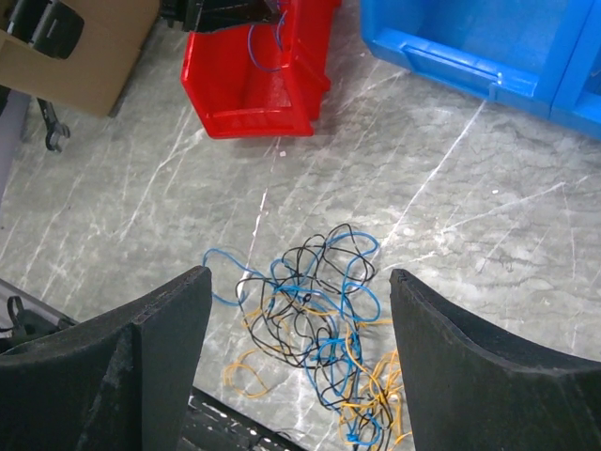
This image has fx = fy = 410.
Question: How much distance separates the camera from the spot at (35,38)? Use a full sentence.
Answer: The depth of the spot at (35,38) is 37.7 cm.

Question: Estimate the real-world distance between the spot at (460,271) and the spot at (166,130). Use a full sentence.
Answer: Going straight from the spot at (460,271) to the spot at (166,130) covers 37.5 cm.

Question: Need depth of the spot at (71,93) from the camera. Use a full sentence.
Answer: The spot at (71,93) is at a depth of 49.4 cm.

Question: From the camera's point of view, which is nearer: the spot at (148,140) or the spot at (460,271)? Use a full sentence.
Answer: For the spot at (148,140) versus the spot at (460,271), closer to the camera is the spot at (460,271).

